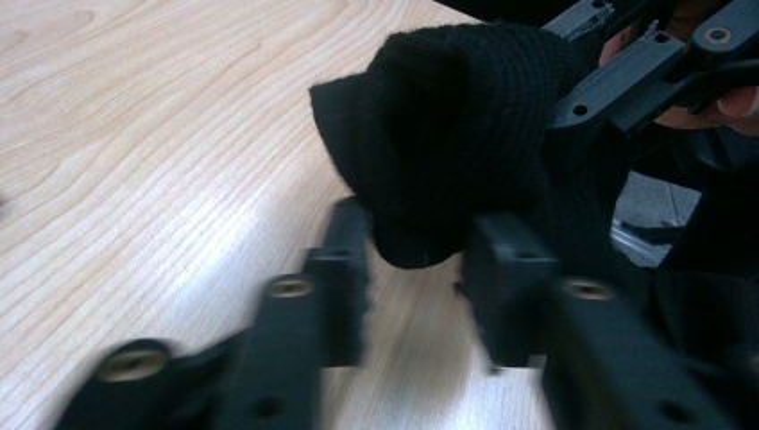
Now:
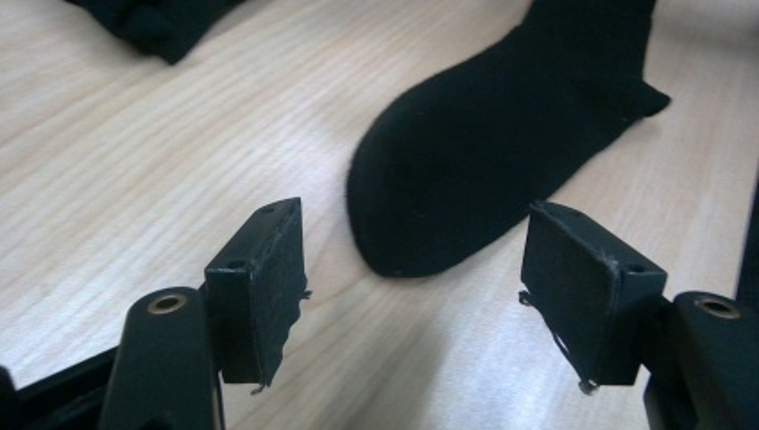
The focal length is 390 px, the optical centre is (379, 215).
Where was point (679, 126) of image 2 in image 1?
hidden
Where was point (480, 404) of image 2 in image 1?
out of view
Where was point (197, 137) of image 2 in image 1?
out of view
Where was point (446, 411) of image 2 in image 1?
out of view
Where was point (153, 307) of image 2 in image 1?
on the gripper
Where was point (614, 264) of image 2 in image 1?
on the gripper
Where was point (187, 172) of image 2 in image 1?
out of view
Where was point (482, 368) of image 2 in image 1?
out of view
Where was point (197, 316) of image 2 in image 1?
on the gripper
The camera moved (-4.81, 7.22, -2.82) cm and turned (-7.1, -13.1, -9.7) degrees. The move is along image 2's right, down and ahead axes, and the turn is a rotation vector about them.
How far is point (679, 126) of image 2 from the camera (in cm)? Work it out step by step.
Same point in image 1: hidden, so can't triangulate
Depth ≈ 20.5 cm
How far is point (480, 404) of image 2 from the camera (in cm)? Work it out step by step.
Same point in image 1: out of view, so can't triangulate
Depth ≈ 11.7 cm
